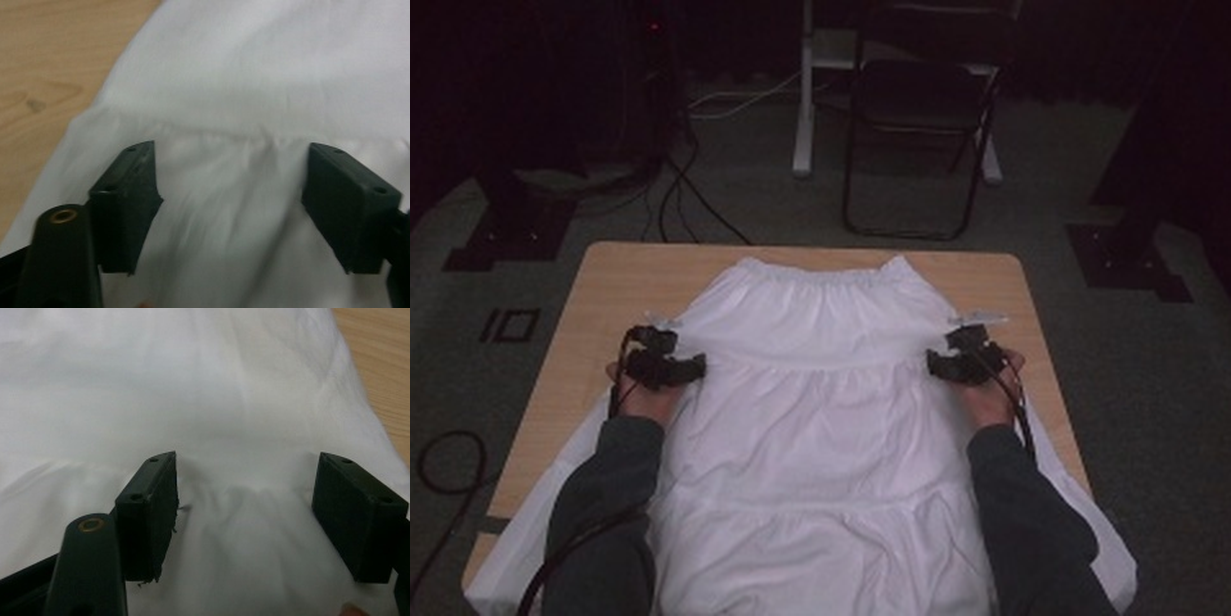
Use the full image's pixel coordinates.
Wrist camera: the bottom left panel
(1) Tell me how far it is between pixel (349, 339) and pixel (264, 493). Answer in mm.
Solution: 130 millimeters
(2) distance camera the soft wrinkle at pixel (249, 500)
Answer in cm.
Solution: 10.5 centimeters
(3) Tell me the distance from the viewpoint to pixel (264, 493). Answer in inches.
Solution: 4.2 inches
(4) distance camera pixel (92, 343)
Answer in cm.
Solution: 16.0 centimeters
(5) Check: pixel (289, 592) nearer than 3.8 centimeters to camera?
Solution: no
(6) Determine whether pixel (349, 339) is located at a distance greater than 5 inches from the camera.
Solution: yes
